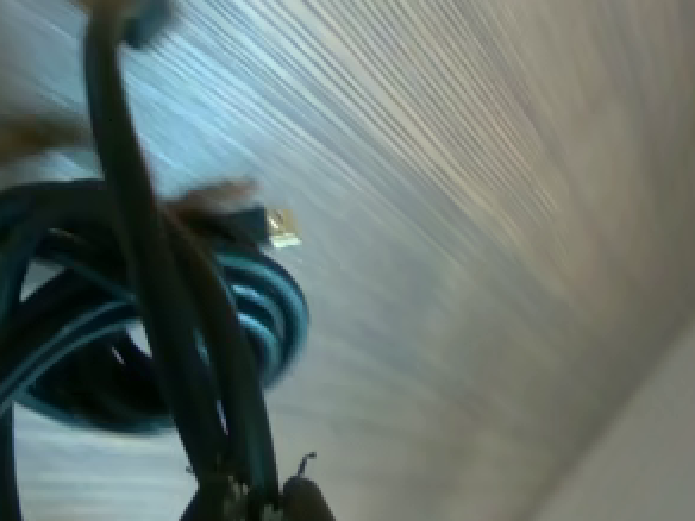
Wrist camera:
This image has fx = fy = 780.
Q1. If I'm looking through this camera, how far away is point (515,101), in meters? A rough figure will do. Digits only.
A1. 0.35

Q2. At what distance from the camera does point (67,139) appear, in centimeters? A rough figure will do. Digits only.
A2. 20

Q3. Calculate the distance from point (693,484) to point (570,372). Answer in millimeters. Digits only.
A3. 297

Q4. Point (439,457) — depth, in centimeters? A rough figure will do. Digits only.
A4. 56

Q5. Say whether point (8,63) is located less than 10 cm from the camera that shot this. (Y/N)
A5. N.

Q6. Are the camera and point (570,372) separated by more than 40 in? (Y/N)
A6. N.

